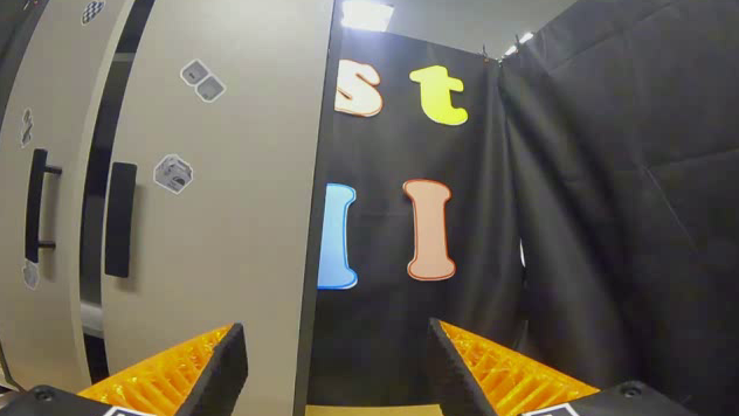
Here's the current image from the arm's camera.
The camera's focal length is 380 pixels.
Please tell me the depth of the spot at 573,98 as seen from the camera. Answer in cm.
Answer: Roughly 89.3 cm from the viewpoint.
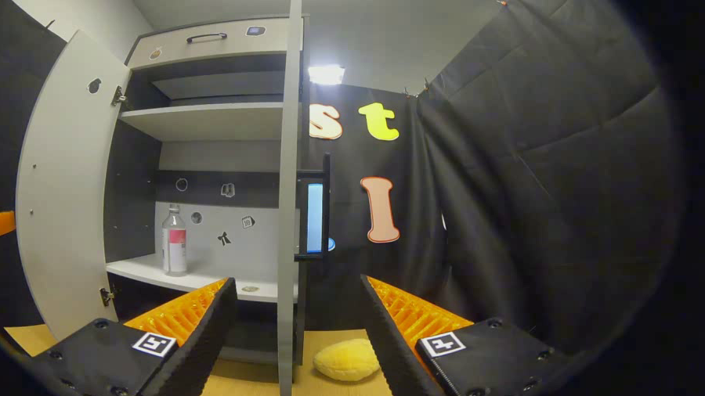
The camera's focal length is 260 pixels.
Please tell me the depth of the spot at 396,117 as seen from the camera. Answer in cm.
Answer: Roughly 129.3 cm from the viewpoint.
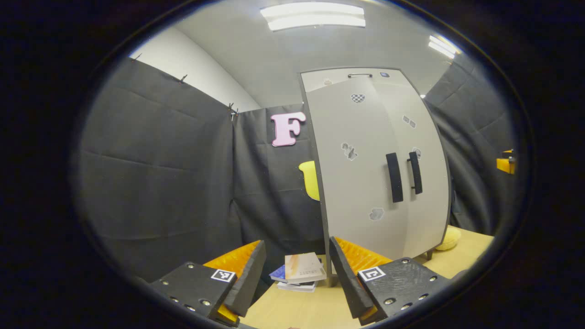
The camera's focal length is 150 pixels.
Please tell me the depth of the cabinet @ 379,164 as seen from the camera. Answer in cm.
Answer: Roughly 42.8 cm from the viewpoint.
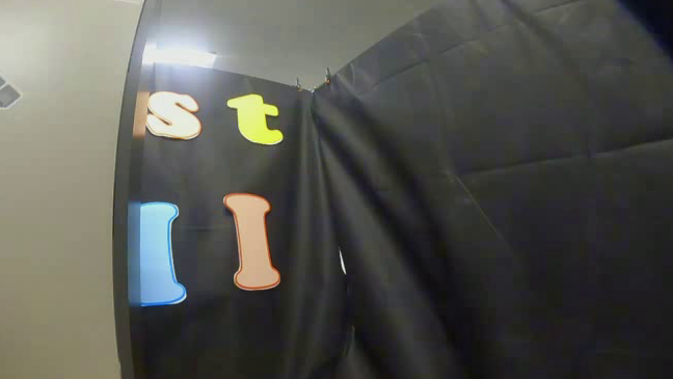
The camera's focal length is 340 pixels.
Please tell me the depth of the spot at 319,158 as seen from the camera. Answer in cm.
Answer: Roughly 126.1 cm from the viewpoint.
